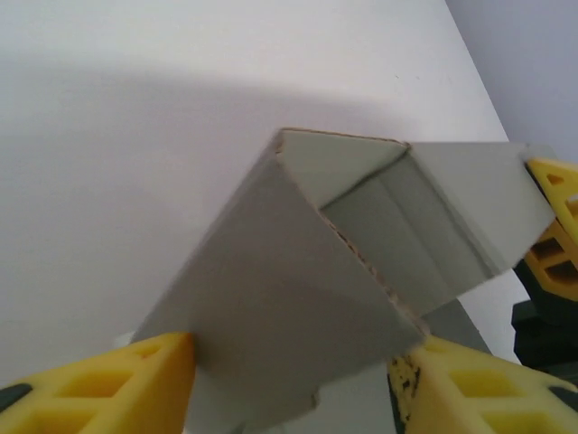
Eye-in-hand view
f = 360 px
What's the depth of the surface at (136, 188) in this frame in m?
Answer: 0.15
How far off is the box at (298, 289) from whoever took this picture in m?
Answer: 0.07
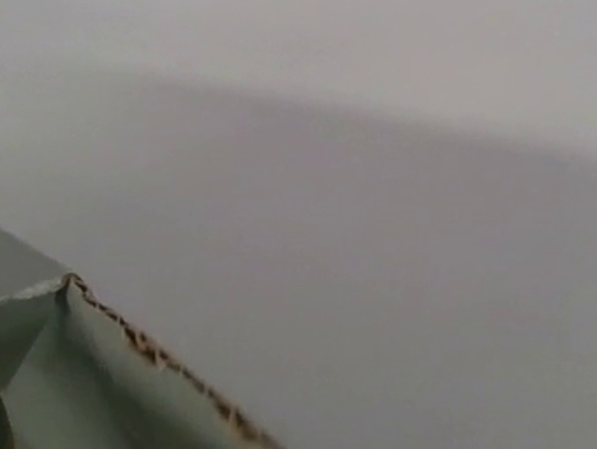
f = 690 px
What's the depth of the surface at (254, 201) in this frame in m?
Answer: 0.31
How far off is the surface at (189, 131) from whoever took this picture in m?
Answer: 0.33
